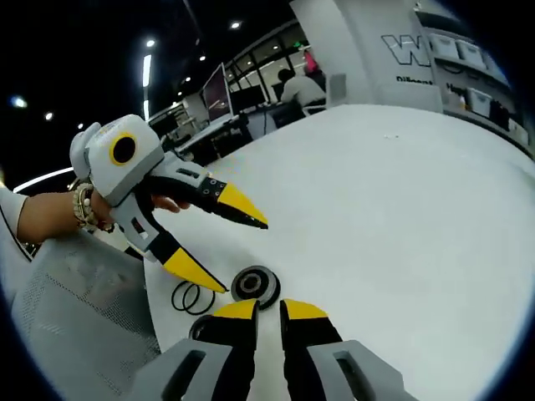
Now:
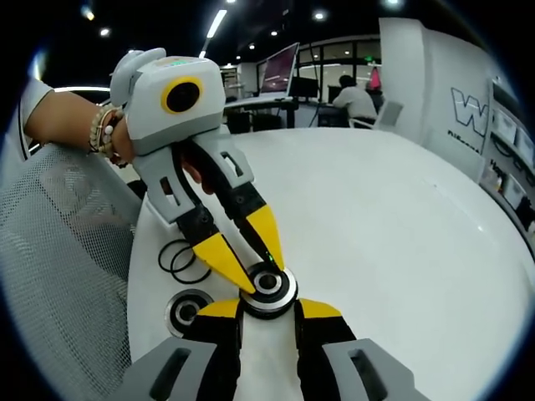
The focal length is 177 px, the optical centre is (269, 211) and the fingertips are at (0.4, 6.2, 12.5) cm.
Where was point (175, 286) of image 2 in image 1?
[191, 319]
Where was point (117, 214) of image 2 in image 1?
[126, 280]
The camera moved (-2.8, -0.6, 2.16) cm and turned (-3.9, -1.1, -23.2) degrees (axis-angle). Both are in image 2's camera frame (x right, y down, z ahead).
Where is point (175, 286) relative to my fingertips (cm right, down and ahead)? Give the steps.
Same point in image 1: (191, 319)
Lens distortion: too large to triangulate
Estimated depth ≈ 13.4 cm
Right of the camera ≈ -8.6 cm
Down from the camera ≈ 6.7 cm
From the fingertips = (right, down, depth) − fingertips = (-8.6, 6.7, 13.4) − (0.4, 6.2, 12.5) = (-9.0, 0.5, 0.9) cm
Would closing now pinch that exact spot? no
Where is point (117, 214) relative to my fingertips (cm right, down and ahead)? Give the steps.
Same point in image 1: (126, 280)
Lens distortion: too large to triangulate
Estimated depth ≈ 18.7 cm
Right of the camera ≈ -22.2 cm
Down from the camera ≈ 0.3 cm
From the fingertips = (right, down, depth) − fingertips = (-22.2, 0.3, 18.7) − (0.4, 6.2, 12.5) = (-22.6, -5.9, 6.2) cm
Would closing now pinch that exact spot? no
